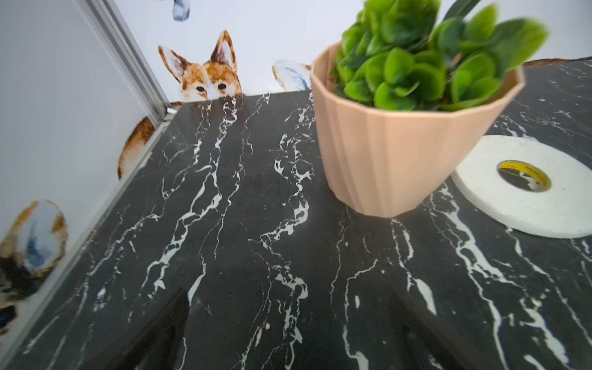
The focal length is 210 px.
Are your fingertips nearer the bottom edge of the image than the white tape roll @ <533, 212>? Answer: Yes.
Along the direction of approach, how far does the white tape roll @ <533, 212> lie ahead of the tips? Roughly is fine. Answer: Estimated 9 cm.
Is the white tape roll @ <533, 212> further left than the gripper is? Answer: no
